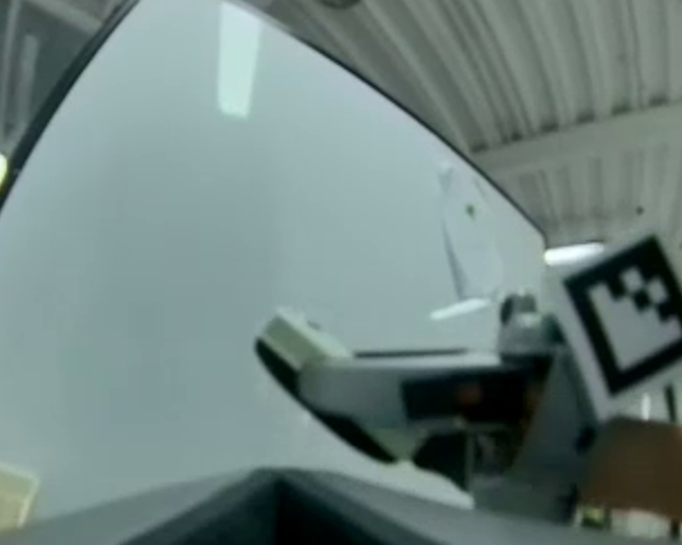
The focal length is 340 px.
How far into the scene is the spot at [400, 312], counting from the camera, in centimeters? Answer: Looks like 50.4 centimeters.
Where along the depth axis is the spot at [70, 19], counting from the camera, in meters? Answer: It's roughly 1.212 meters from the lens.
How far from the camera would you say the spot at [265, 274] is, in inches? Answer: Close to 15.0 inches.
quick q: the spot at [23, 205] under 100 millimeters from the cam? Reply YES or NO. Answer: NO.
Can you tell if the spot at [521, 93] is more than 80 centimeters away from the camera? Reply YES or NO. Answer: YES.
